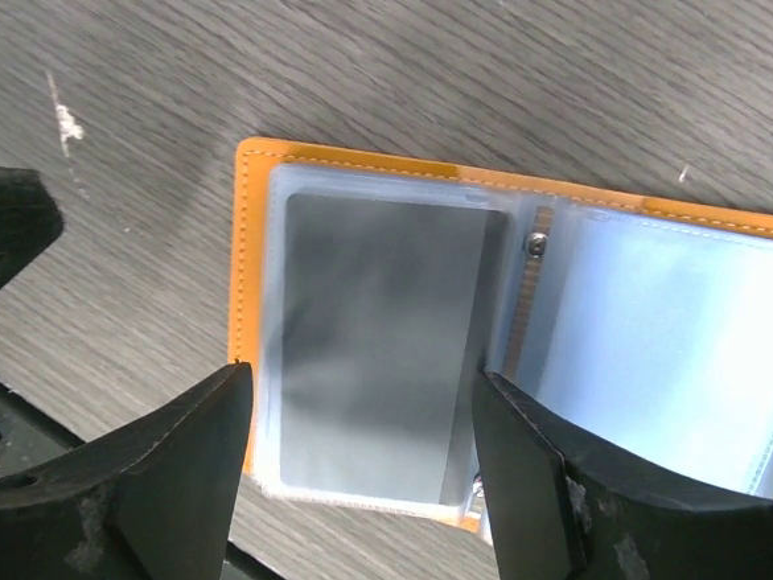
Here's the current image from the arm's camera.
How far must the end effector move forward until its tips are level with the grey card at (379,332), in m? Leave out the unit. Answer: 0.010
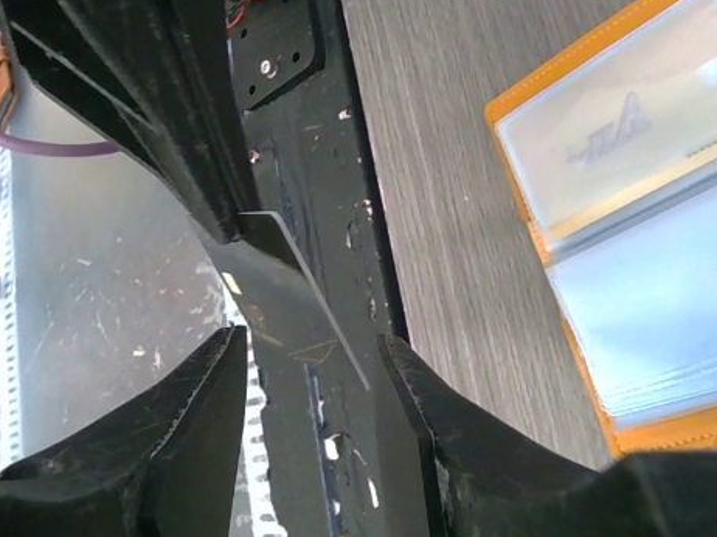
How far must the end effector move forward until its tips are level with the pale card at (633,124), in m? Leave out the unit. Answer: 0.113
